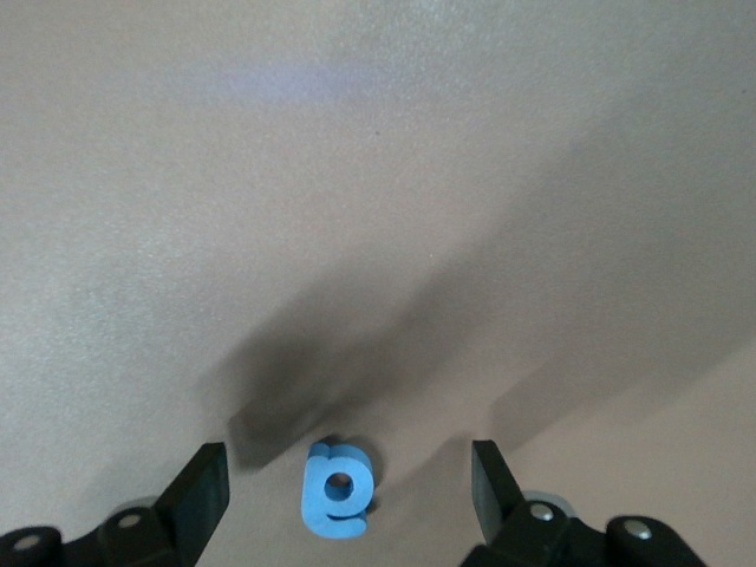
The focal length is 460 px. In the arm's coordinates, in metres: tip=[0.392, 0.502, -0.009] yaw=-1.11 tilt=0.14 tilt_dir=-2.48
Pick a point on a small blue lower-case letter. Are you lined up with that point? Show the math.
Small blue lower-case letter: at (337, 487)
Where the gripper would land: (350, 451)
Gap right in the picture ≈ -0.005 m
Gap up in the picture ≈ -0.009 m
Picture right, in the arm's axes = (cos(yaw), sin(yaw)) = (cos(-1.11), sin(-1.11)) = (0.445, -0.896)
Picture up, in the arm's axes = (-sin(yaw), cos(yaw)) = (0.896, 0.445)
Move = gap right * picture right + gap up * picture up = -0.005 * (0.445, -0.896) + (-0.009) * (0.896, 0.445) = (-0.010, 0.000) m
New position = tip + move = (0.392, 0.502) + (-0.010, 0.000) = (0.382, 0.502) m
Distance to move = sqrt((-0.010)^2 + 0.000^2) = 0.010 m
Lined up (within 0.02 m)? 0.010 < 0.02, so yes
